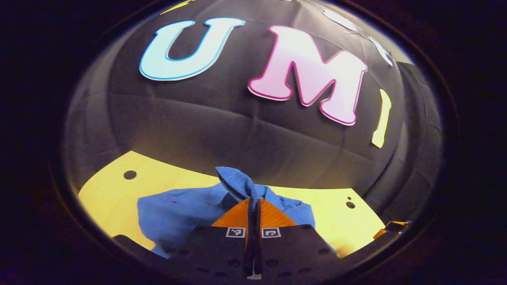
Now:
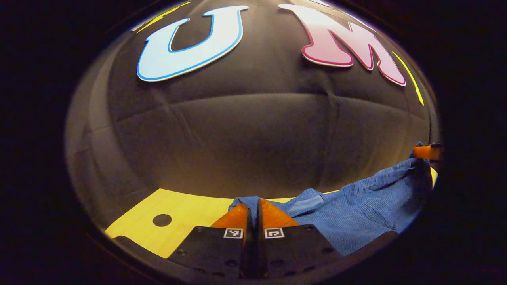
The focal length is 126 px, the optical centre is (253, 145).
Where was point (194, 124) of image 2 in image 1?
[167, 119]
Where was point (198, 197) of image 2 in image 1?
[159, 163]
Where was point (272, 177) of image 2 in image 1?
[201, 158]
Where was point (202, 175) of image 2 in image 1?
[164, 149]
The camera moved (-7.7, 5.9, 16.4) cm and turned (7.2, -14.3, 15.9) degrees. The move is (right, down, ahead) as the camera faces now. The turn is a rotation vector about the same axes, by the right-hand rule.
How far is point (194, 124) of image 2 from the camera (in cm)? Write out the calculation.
Match in image 1: (167, 119)
Lens distortion: too large to triangulate
Depth ≈ 20.8 cm
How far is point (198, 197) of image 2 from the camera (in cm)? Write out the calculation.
Match in image 1: (159, 163)
Lens distortion: too large to triangulate
Depth ≈ 28.0 cm
